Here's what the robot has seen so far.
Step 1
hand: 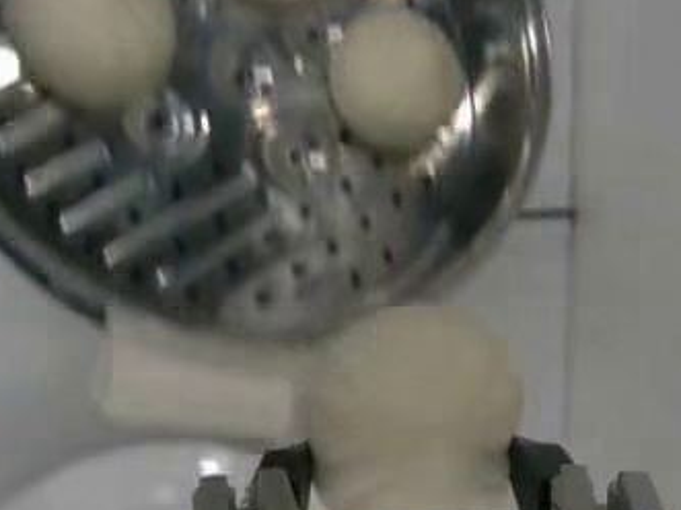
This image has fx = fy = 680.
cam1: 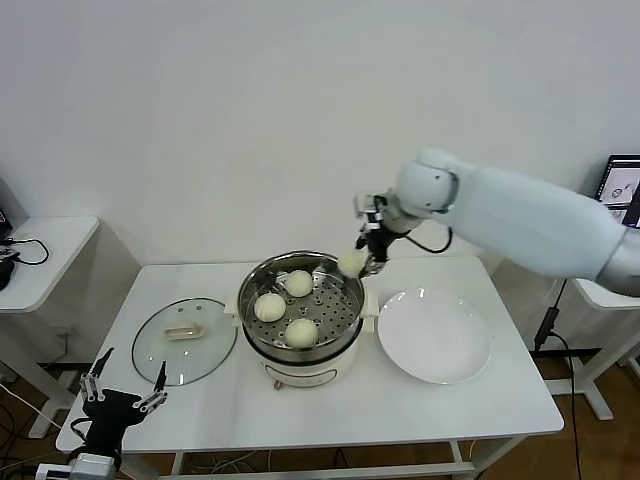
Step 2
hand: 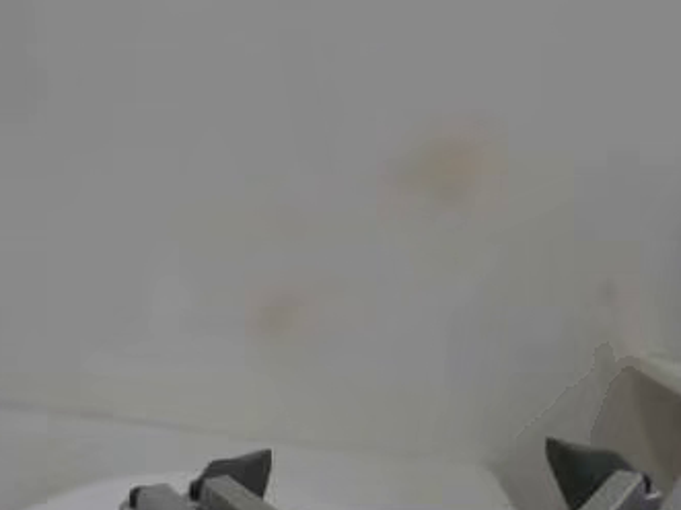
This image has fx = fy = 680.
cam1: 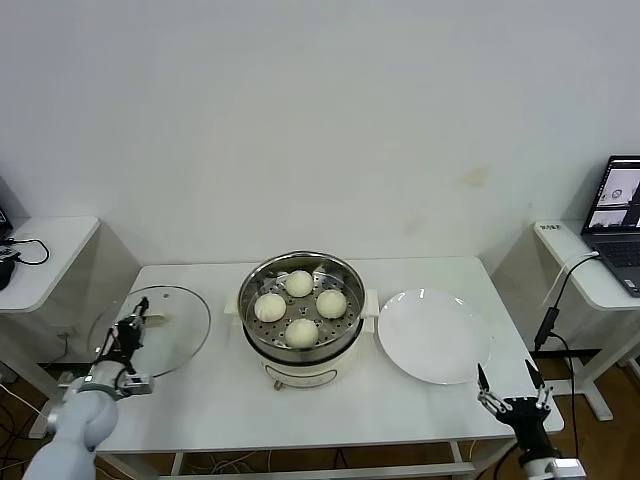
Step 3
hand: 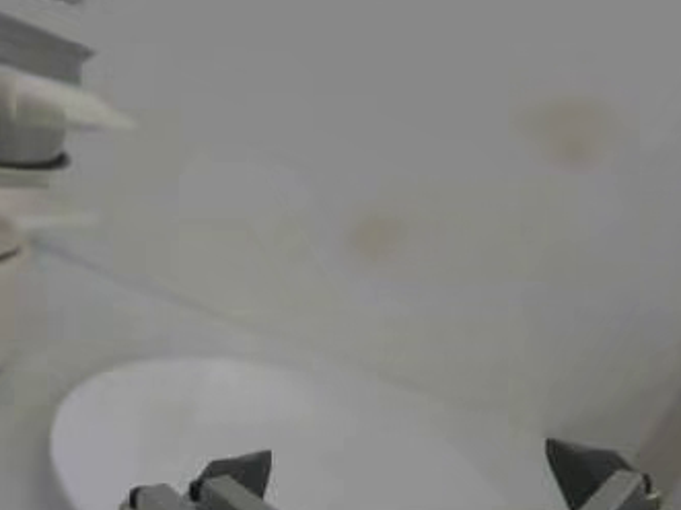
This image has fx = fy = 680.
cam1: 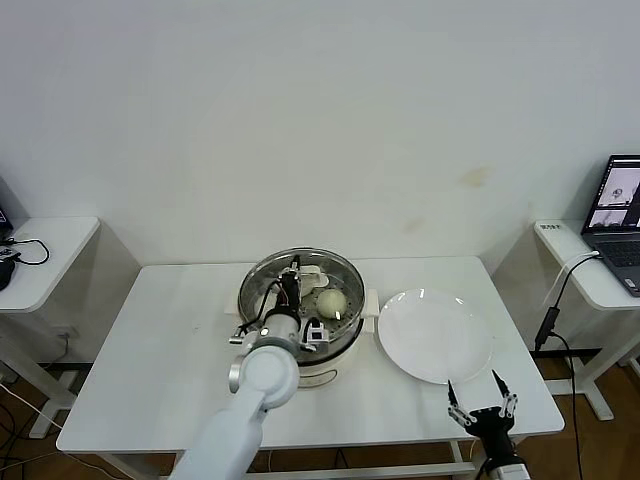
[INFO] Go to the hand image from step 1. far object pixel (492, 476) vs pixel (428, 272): Pixel (428, 272)
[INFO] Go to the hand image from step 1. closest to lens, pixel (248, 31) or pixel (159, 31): Pixel (159, 31)
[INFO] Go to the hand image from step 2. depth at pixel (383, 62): 74 cm
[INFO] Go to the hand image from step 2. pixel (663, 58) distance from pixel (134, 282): 63 cm
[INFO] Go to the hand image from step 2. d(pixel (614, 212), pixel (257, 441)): 48 cm
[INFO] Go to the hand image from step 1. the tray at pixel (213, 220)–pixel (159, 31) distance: 9 cm
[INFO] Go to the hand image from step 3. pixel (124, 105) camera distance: 73 cm
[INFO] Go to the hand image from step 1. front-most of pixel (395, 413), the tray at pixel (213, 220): Pixel (395, 413)
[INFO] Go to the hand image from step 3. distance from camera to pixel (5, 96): 34 cm
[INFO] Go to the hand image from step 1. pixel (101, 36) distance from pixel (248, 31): 9 cm
